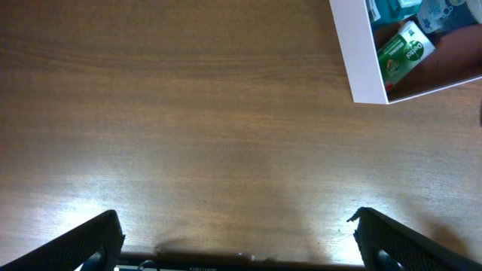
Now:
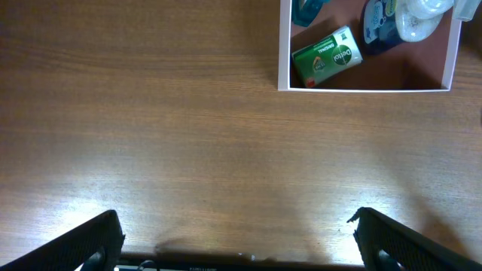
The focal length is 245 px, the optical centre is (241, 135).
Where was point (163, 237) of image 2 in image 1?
[163, 237]
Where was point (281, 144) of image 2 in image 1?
[281, 144]
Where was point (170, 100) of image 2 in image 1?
[170, 100]
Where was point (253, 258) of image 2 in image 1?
[253, 258]
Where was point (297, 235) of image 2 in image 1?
[297, 236]
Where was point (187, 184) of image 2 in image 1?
[187, 184]
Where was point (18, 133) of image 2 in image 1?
[18, 133]
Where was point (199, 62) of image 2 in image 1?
[199, 62]
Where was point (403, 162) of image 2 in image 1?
[403, 163]
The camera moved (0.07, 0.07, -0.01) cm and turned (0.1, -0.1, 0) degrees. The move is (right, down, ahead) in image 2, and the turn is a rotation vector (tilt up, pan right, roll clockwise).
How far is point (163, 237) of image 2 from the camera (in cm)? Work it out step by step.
Match in image 1: (163, 237)
Lens distortion: small
Without the rotation = (163, 237) rotated by (-0.1, 0.1, 0) degrees = (163, 237)
Parallax in x = 163 - 163 = 0 px, too small to triangulate
Depth by eye ~ 42.6 cm
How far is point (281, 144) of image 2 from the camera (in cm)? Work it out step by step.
Match in image 1: (281, 144)
Lens distortion: small
Without the rotation = (281, 144) rotated by (-0.1, 0.1, 0) degrees = (281, 144)
Parallax in x = 281 - 281 = 0 px, too small to triangulate
Depth by eye ~ 39.4 cm
